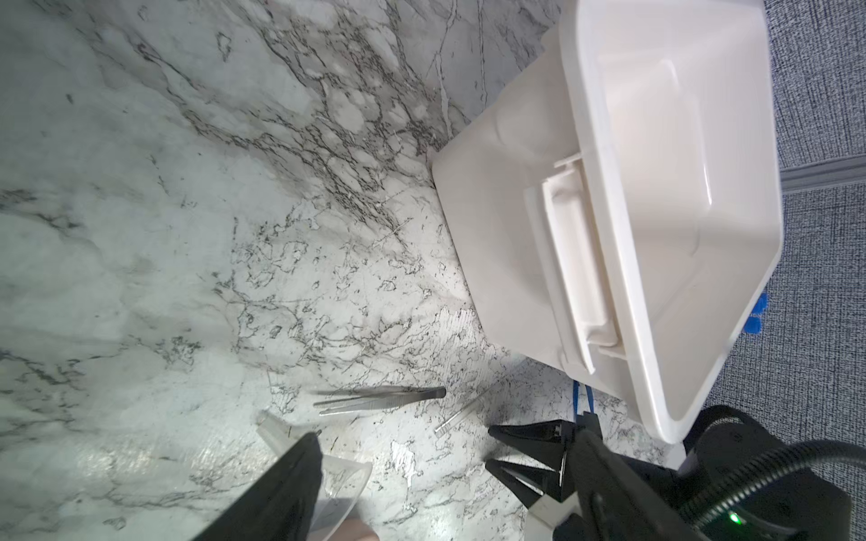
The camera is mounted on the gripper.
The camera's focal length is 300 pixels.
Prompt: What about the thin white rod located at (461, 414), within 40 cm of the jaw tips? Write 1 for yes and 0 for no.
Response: 1

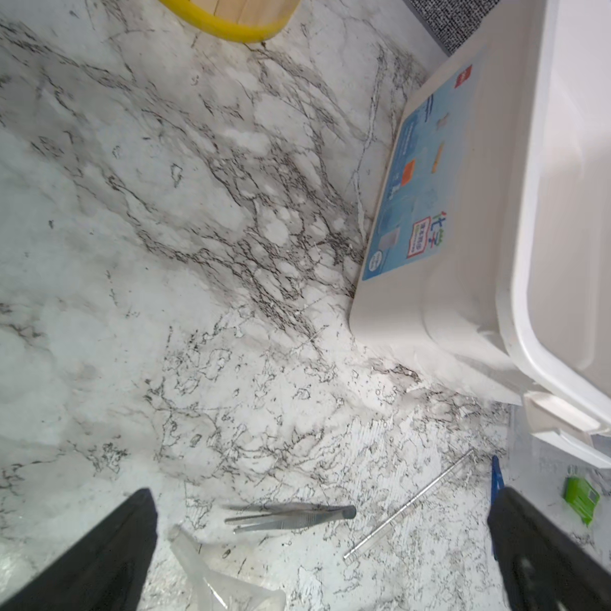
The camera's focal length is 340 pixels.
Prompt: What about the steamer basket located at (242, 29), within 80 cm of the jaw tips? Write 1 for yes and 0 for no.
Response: 1

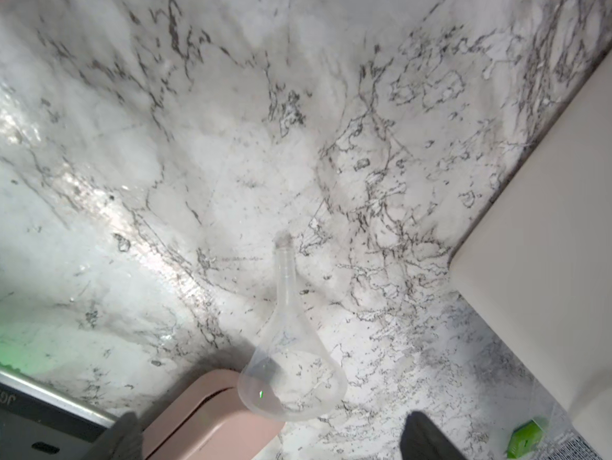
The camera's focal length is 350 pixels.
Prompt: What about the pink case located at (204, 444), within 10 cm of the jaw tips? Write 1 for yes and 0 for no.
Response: 0

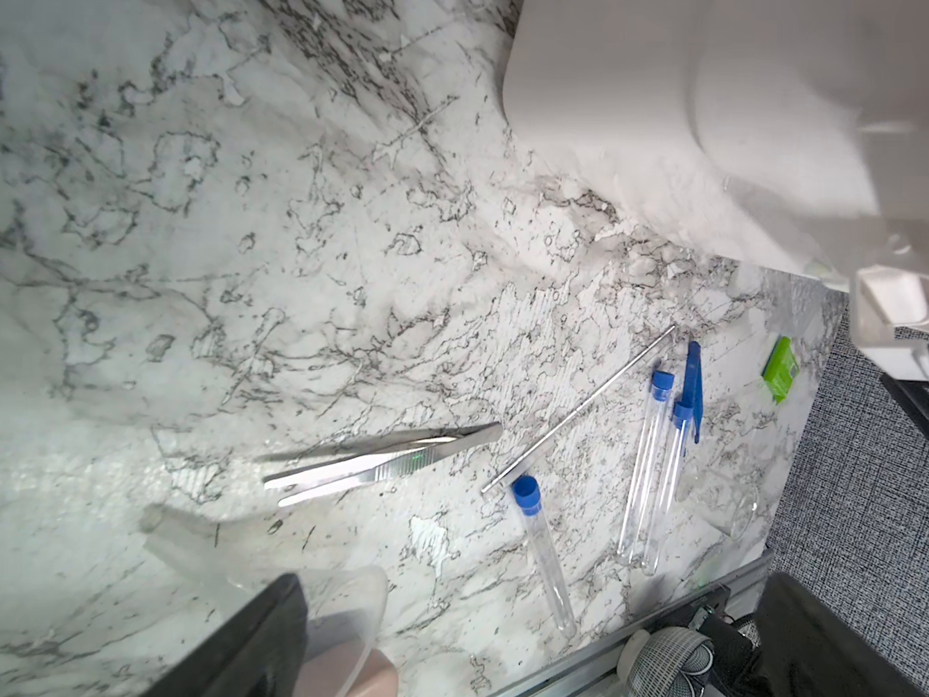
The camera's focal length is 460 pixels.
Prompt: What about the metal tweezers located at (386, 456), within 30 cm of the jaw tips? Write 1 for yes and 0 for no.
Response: 1

